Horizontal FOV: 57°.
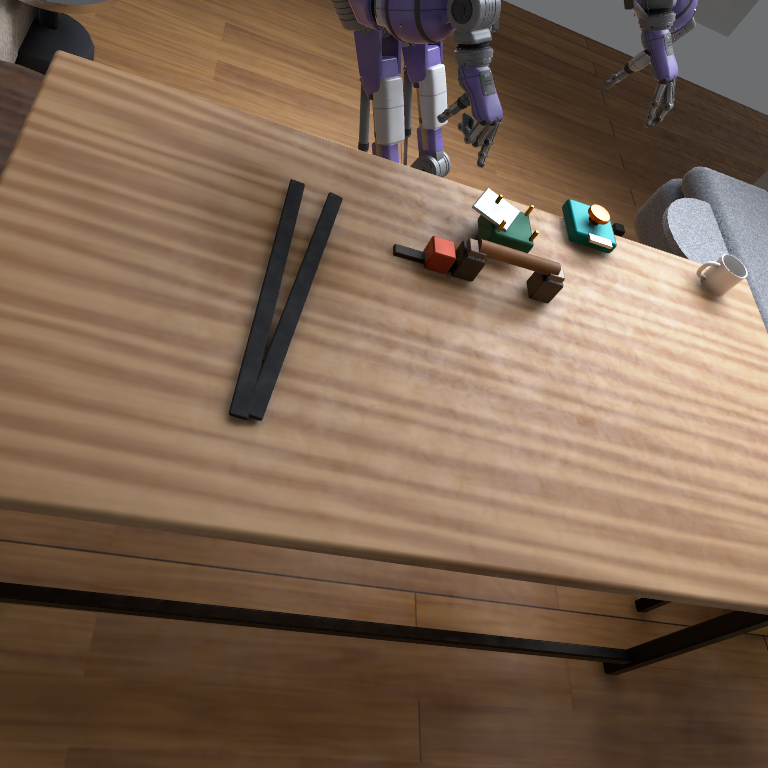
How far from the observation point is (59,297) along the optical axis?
1055 millimetres

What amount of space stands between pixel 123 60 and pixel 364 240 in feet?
5.431

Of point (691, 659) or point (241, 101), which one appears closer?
point (691, 659)

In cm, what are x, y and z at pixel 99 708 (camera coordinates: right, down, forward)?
(-57.7, 65.8, 144.0)

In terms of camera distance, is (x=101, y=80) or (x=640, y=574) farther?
(x=101, y=80)

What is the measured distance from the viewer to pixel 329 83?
9.495 feet

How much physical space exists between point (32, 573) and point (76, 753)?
376 mm

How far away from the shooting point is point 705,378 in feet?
5.138

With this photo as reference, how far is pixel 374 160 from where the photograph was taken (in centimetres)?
152.1

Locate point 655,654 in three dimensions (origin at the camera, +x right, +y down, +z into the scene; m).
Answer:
(0.678, 0.676, 1.774)

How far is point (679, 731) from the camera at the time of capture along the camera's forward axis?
1.930m

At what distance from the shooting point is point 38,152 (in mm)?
1183

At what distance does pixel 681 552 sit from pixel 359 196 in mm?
911

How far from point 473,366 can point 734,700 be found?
147.4cm

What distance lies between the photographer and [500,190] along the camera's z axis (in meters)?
2.962

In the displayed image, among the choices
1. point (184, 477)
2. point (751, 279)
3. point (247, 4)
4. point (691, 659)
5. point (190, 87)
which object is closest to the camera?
point (184, 477)

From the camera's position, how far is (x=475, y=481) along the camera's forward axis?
1.172m

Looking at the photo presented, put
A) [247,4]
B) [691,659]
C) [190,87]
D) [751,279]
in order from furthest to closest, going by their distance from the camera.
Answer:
1. [247,4]
2. [190,87]
3. [751,279]
4. [691,659]

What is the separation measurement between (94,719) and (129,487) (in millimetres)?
761

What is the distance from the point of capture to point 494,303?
4.679 ft

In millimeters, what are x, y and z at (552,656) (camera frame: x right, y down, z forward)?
(424, 685, 1786)

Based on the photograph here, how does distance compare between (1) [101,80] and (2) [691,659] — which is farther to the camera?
(2) [691,659]

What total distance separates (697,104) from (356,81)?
7.796ft
